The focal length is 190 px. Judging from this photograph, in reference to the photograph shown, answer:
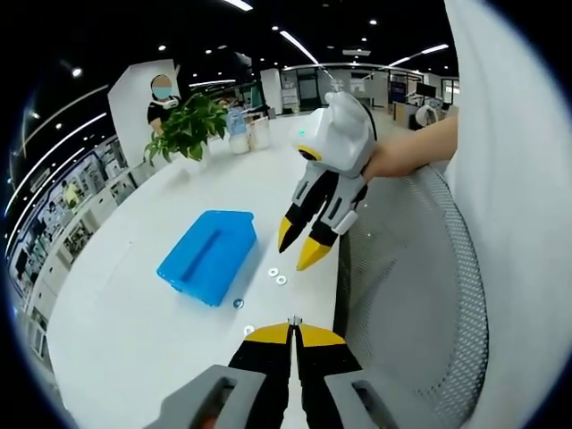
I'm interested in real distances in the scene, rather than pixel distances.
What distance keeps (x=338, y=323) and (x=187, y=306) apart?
0.235 metres

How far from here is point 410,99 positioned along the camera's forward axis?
3219mm

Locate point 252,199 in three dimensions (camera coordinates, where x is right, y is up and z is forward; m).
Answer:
(-0.113, 0.081, 0.453)

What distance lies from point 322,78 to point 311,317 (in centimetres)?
653.6

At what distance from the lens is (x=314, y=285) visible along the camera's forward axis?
0.844ft

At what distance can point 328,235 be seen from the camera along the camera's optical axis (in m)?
0.204

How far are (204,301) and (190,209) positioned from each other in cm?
33.6

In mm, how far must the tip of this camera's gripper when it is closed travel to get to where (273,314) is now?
132

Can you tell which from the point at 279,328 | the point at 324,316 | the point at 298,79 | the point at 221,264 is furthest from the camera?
the point at 298,79

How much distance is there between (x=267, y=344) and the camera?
0.076 m

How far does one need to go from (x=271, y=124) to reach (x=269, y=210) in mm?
1197

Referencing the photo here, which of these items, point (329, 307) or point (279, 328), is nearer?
point (279, 328)

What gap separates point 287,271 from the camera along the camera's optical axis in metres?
0.283

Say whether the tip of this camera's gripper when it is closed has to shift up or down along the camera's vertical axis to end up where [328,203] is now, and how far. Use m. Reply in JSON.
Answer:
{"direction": "up", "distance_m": 0.092}

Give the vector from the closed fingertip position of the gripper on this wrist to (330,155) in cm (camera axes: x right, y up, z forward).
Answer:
(2.6, 12.9, 4.4)

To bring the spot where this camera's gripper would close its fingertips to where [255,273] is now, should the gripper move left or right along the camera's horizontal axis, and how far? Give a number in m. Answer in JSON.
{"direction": "left", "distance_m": 0.071}

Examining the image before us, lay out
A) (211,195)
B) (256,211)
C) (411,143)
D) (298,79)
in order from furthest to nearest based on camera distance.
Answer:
(298,79) > (211,195) > (256,211) > (411,143)

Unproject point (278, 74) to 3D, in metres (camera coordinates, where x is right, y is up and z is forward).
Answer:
(-0.626, 4.973, 4.359)

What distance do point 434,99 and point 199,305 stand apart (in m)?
4.858

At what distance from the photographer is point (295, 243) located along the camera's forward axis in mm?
323

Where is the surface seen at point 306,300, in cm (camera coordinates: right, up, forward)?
(1.1, -9.2, 24.2)

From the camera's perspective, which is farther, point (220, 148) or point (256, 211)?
point (220, 148)

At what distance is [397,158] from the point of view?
18.2cm

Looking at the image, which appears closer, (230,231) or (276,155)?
(230,231)

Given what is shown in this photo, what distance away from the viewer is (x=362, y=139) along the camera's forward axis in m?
0.155

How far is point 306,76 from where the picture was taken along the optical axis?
4461mm

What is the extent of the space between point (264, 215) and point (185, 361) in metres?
0.315
